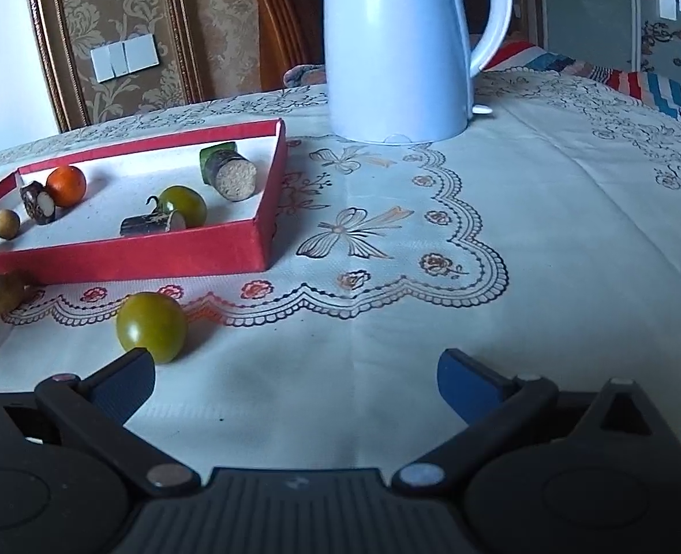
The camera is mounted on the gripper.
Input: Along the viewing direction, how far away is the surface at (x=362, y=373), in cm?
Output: 17.5 centimetres
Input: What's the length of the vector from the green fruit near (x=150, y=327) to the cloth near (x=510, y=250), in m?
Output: 0.195 metres
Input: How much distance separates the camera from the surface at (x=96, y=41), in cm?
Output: 81.1 centimetres
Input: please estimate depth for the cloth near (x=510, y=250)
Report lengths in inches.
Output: 9.3 inches
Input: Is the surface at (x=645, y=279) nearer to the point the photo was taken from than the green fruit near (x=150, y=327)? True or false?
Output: False
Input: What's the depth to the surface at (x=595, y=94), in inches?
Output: 21.0 inches
